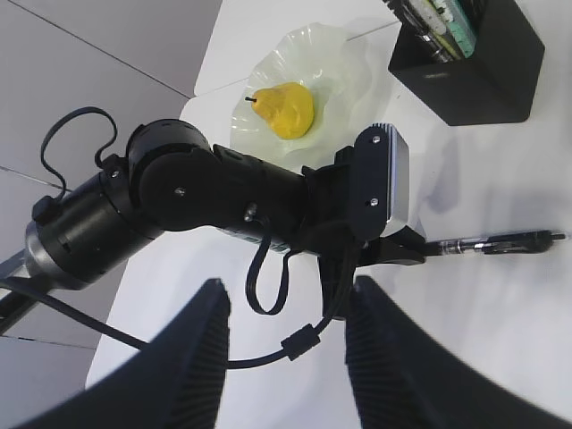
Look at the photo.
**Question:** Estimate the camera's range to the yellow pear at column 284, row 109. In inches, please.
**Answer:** 21.6

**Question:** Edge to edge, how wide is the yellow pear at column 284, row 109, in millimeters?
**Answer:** 71

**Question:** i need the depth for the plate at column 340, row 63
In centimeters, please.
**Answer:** 55.7

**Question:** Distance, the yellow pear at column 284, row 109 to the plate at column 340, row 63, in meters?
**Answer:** 0.093

